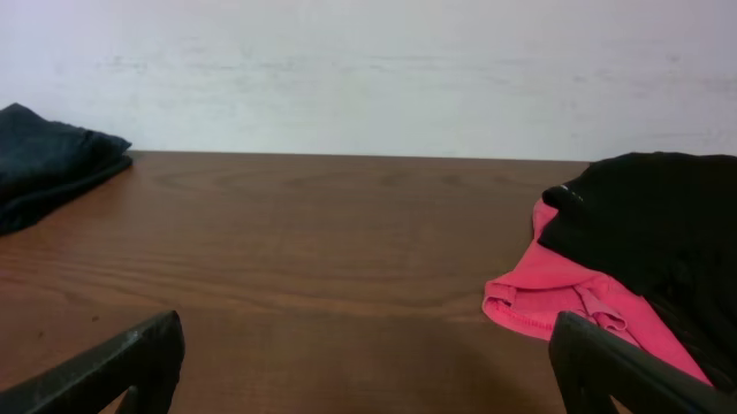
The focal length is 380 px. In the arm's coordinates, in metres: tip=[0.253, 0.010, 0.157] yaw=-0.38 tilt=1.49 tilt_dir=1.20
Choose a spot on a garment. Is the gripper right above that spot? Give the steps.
Garment: pixel (548, 286)
Going straight down, the gripper lands: below the image
Offset right in the image ≈ 0.156 m
Offset up in the image ≈ 0.192 m
Image right, in the arm's axes = (cos(yaw), sin(yaw)) = (cos(-0.38), sin(-0.38)) = (0.929, -0.371)
Image up, in the arm's axes = (-sin(yaw), cos(yaw)) = (0.371, 0.929)
Move = offset right × image right + offset up × image up = 0.156 × (0.929, -0.371) + 0.192 × (0.371, 0.929) = (0.216, 0.120) m
Goal = tip + move = (0.253, 0.010) + (0.216, 0.120) = (0.469, 0.130) m
Distance to move = √(0.216² + 0.120²) = 0.247 m
Lined up (within 0.02 m)? 0.247 ≥ 0.02, so no
